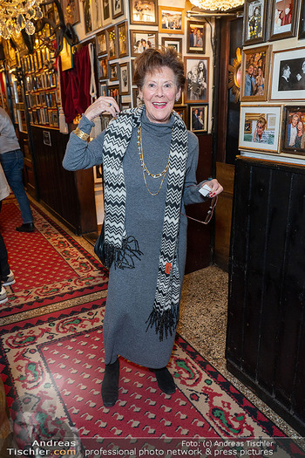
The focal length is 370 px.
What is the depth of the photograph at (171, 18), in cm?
275.7
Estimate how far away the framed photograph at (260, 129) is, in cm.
163.1
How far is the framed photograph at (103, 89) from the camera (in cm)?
320.1
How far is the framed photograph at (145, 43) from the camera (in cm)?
270.4
